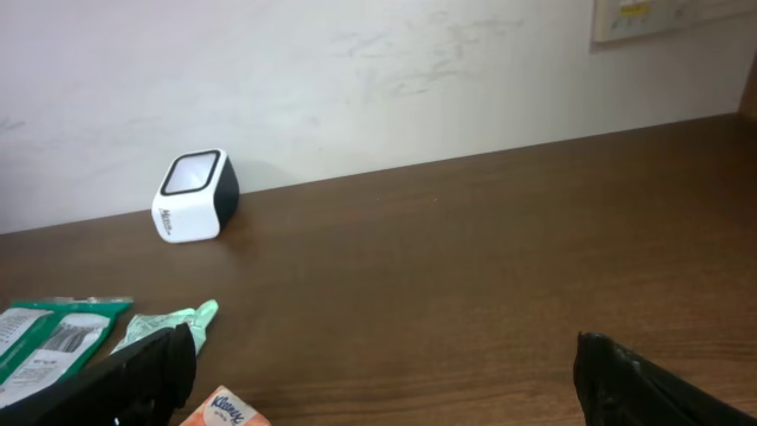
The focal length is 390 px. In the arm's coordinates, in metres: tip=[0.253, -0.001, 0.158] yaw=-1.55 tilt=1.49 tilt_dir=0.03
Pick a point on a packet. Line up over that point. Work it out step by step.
Packet: pixel (56, 329)
Spot straight below the gripper: below the picture
Error right in the picture: about -0.344 m
Error up in the picture: about 0.201 m
Picture right, in the arm's axes = (cos(yaw), sin(yaw)) = (cos(-1.55), sin(-1.55)) = (0.021, -1.000)
Picture up, in the arm's axes = (-sin(yaw), cos(yaw)) = (1.000, 0.021)
Move = error right * picture right + error up * picture up = -0.344 * (0.021, -1.000) + 0.201 * (1.000, 0.021) = (0.194, 0.348) m
Goal = tip + move = (0.253, -0.001) + (0.194, 0.348) = (0.447, 0.347) m
Length of the move = sqrt(0.194^2 + 0.348^2) = 0.398 m
Lined up before moving (within 0.02 m)? 0.398 >= 0.02, so no
